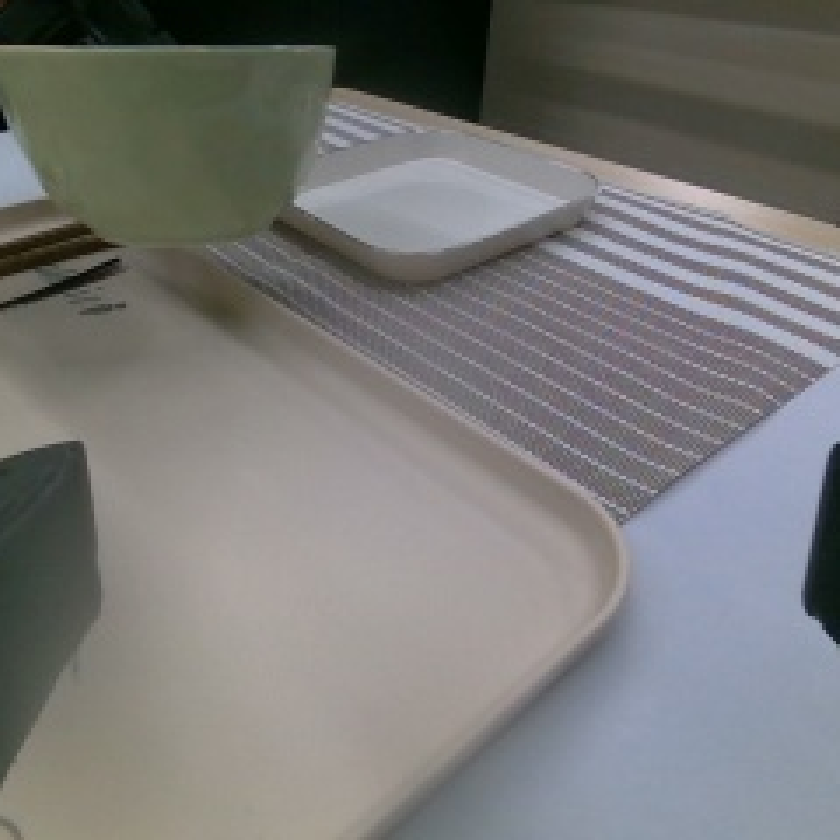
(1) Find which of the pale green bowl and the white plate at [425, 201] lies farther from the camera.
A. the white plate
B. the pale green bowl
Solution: A
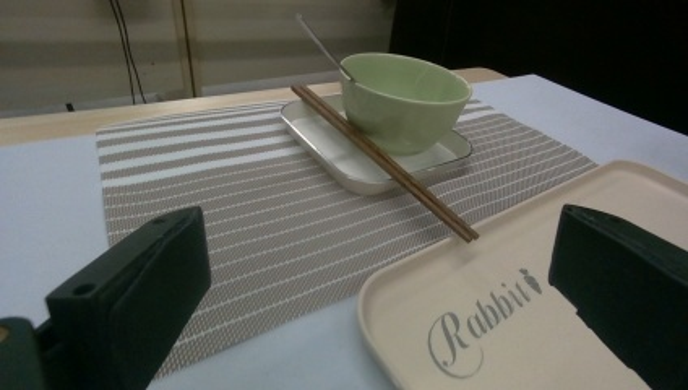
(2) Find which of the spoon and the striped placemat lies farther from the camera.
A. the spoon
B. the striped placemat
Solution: A
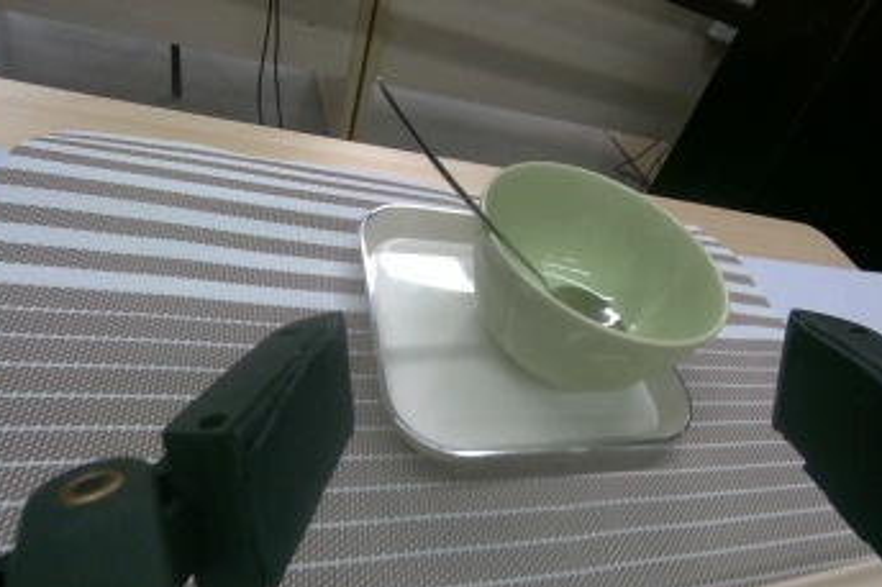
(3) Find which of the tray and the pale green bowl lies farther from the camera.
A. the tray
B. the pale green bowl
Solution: B
